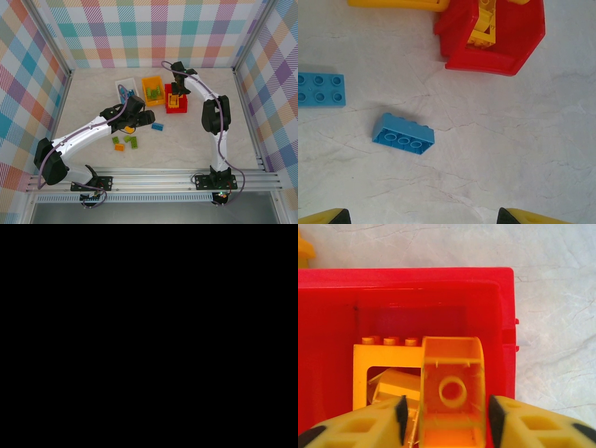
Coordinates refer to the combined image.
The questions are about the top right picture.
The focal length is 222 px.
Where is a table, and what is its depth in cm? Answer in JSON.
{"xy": [527, 158], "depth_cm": 37.8}
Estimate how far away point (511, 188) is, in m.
0.359
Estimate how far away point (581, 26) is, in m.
0.464
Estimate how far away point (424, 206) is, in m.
0.284
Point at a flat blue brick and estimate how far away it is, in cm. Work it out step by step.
Position in the image: (307, 88)
Opposite edges: (307, 72), (307, 106)
Span in the image = 106 − 72 = 34 px
Real span ≈ 3.2 cm
Distance from the camera = focal length × real span / span in the image = 222 × 3.2 / 34 = 20.9 cm
